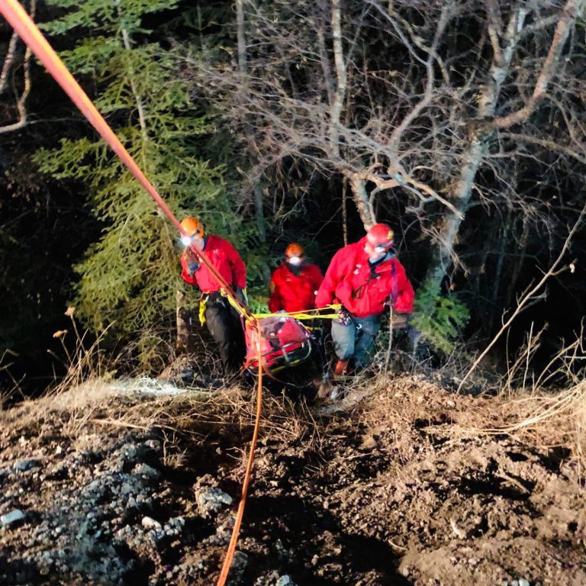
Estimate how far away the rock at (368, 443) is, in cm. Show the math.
Edge pixels: (359, 445), (377, 445)
True span ≈ 14.9 cm
Apparent span = 377 - 359 = 18 px
Focal length ≈ 490 px
Depth = focal length * true span / apparent span = 490 * 14.9 / 18 = 405.6 cm
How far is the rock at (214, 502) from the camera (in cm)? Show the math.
Edge pixels: (195, 500), (233, 500)
True span ≈ 25.1 cm
Apparent span = 233 - 195 = 38 px
Depth = focal length * true span / apparent span = 490 * 25.1 / 38 = 323.7 cm
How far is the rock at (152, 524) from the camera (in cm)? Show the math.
Edge pixels: (141, 520), (161, 528)
True span ≈ 13.1 cm
Apparent span = sqrt((161 - 141)^2 + (528 - 520)^2) = 22 px
Depth = focal length * true span / apparent span = 490 * 13.1 / 22 = 291.8 cm
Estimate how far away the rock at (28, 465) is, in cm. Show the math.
Edge pixels: (12, 468), (39, 461)
True span ≈ 19.8 cm
Apparent span = sqrt((39 - 12)^2 + (468 - 461)^2) = 28 px
Depth = focal length * true span / apparent span = 490 * 19.8 / 28 = 346.5 cm
